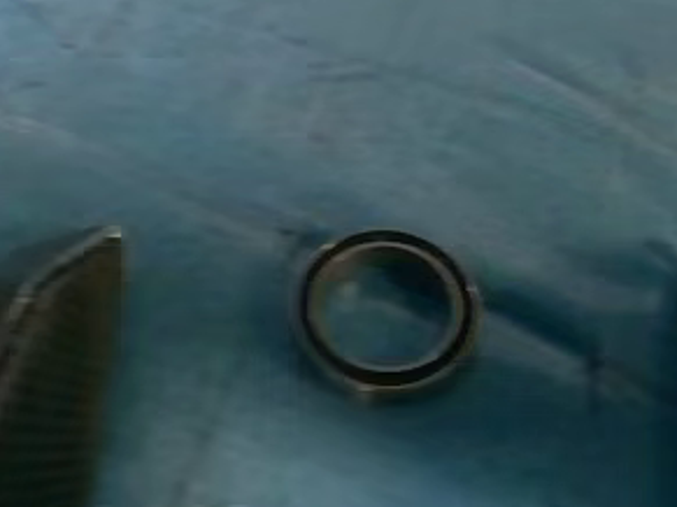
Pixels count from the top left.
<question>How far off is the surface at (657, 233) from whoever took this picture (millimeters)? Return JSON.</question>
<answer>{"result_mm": 111}</answer>
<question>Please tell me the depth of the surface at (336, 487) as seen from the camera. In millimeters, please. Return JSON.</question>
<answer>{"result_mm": 93}</answer>
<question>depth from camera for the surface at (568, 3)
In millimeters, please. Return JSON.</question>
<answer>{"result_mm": 133}</answer>
